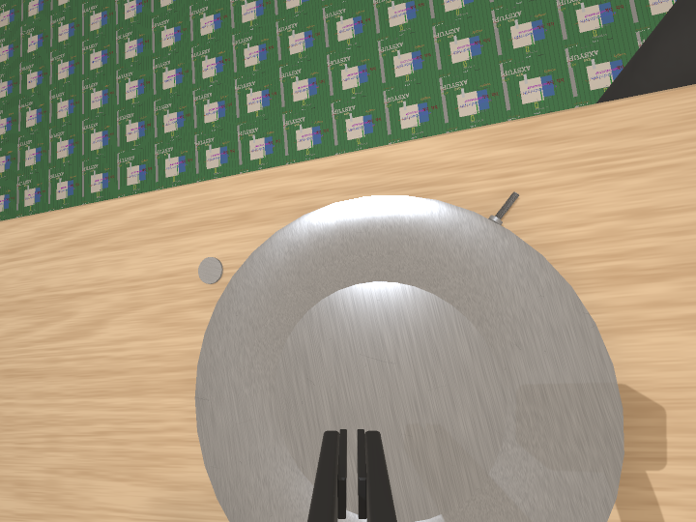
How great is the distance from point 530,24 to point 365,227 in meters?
1.174

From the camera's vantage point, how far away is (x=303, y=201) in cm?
23.7

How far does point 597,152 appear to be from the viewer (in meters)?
0.196

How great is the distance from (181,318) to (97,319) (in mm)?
74

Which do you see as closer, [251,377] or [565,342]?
[565,342]

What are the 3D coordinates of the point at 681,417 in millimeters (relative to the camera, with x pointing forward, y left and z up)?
(176, -161, -76)

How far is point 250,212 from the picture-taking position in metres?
0.246

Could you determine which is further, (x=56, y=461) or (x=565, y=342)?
(x=56, y=461)

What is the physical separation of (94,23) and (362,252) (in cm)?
190.1

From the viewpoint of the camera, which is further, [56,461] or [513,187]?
[56,461]

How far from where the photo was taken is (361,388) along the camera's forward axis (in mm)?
212

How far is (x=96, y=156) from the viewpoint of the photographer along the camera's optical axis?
1407mm

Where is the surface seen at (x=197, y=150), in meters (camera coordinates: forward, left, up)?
(1.289, 0.534, 0.393)

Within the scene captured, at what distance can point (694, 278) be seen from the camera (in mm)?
180

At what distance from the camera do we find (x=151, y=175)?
133.0 cm

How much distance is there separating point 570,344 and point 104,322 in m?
0.303

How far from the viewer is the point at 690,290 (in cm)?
18.0
